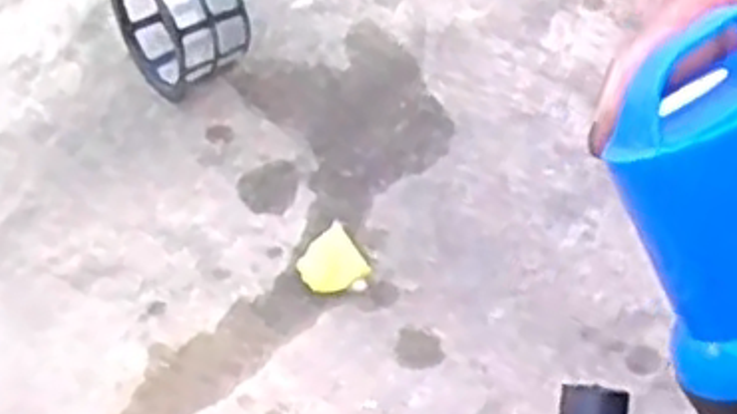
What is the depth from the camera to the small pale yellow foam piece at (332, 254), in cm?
92.0
